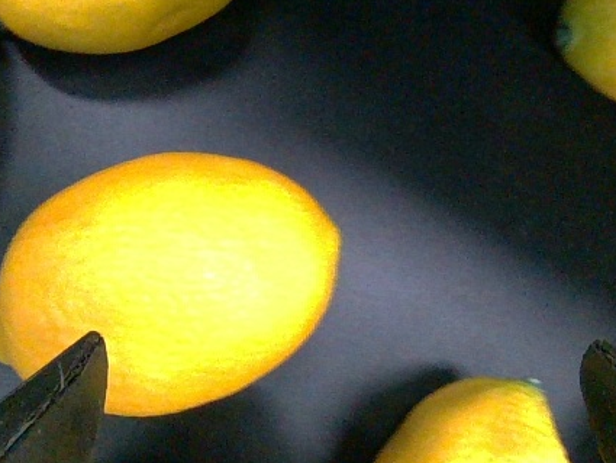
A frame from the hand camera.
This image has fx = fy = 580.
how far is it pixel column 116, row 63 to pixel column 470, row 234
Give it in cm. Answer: 12.7 centimetres
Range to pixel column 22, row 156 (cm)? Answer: 16.9 centimetres
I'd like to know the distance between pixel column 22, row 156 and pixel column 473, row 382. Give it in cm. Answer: 15.0 centimetres
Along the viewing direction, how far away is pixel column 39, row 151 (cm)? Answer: 17.1 centimetres
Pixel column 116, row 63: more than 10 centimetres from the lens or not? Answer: Yes
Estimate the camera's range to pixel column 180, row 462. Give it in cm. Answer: 17.6 centimetres
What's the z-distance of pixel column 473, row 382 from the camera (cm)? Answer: 17.2 centimetres
